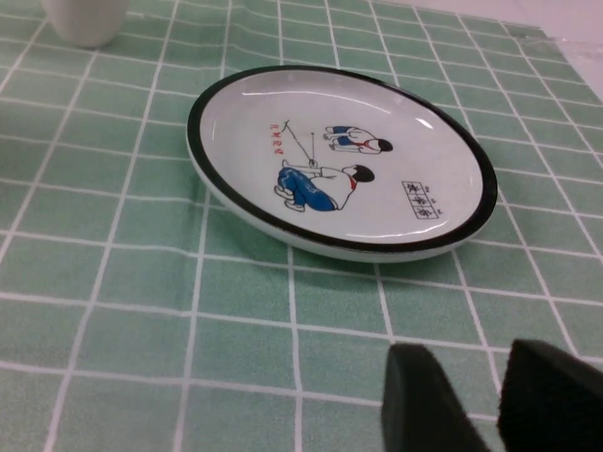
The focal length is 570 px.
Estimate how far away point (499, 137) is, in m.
0.439
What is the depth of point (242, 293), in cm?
28.4
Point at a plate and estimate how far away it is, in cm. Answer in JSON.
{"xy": [341, 164], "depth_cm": 36.9}
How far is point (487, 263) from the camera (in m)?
0.331
